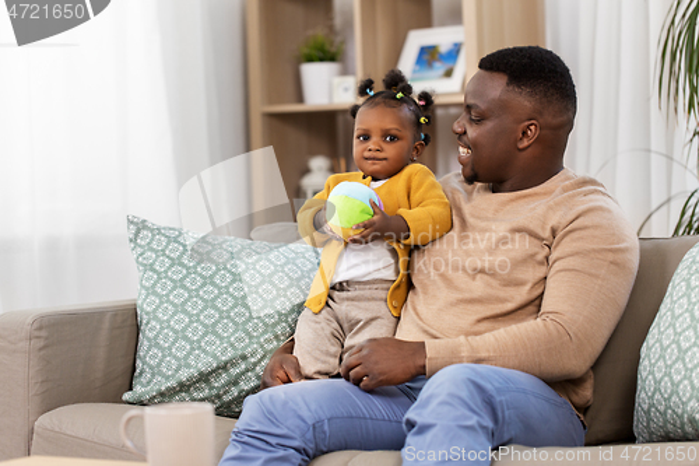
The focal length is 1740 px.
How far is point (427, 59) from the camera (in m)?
4.266
